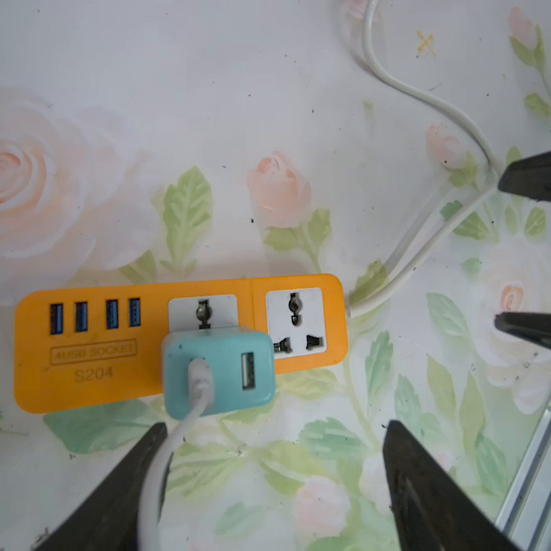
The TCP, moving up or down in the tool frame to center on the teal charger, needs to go 0.9 cm up.
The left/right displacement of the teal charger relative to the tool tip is 1.7 cm left.
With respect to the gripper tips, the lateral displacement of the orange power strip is 8.4 cm left.
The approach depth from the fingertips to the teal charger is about 2.8 cm.
